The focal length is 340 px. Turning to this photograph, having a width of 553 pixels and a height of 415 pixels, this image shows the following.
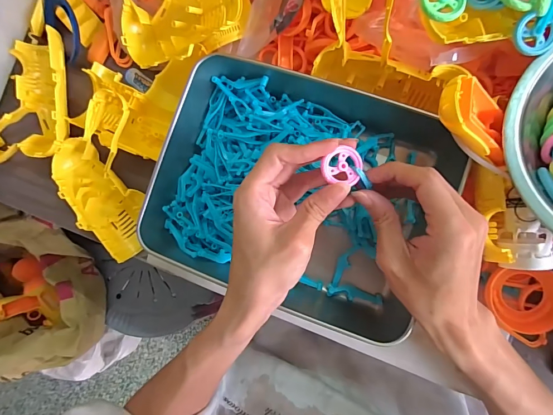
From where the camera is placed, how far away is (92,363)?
80.3cm

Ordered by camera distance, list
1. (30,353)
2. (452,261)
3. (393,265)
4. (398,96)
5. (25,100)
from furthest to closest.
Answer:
(30,353) → (25,100) → (398,96) → (393,265) → (452,261)

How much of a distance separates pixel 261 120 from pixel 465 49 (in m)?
0.18

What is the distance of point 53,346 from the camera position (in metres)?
0.59

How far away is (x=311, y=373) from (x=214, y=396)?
0.12 meters

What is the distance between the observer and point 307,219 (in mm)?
237

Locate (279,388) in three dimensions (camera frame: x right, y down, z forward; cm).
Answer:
(0.3, 20.9, 38.9)

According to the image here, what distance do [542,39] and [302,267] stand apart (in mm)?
235

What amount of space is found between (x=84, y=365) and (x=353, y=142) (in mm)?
831

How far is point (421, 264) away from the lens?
0.747 ft

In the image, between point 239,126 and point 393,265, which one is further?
point 239,126

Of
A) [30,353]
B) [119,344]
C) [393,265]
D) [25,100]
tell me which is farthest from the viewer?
[119,344]

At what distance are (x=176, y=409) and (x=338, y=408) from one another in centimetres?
18.3

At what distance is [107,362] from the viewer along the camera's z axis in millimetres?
864

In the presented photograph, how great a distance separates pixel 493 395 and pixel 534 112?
219mm

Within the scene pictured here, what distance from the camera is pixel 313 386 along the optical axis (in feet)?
1.25

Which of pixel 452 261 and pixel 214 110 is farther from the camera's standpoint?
pixel 214 110

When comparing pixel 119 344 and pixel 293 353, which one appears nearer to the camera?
pixel 293 353

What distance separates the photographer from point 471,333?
24.3cm

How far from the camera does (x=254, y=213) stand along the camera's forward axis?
0.23 m

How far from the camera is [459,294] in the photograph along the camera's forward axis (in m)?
0.23

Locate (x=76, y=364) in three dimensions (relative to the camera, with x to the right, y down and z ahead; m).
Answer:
(-0.451, 0.354, 0.760)

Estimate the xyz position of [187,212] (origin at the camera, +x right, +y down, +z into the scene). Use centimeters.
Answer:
(-8.7, 0.5, 32.8)
